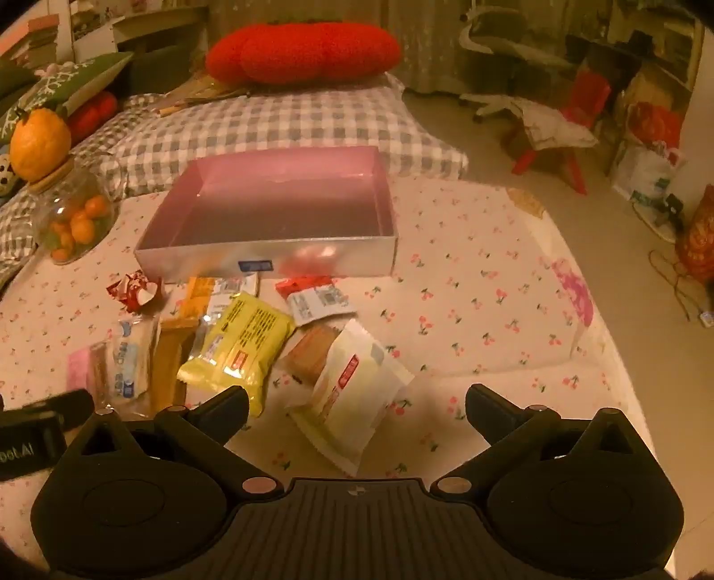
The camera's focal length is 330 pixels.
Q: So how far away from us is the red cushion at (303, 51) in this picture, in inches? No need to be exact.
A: 16 inches.
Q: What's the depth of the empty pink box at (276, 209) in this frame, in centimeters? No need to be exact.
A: 38 centimeters.
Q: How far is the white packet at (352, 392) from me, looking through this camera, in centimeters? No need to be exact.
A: 21 centimeters.
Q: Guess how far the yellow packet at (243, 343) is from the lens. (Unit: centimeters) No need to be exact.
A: 23 centimeters.
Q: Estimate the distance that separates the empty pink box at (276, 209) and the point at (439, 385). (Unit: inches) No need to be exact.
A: 11 inches.
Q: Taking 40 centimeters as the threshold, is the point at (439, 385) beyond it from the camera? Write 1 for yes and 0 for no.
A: 0
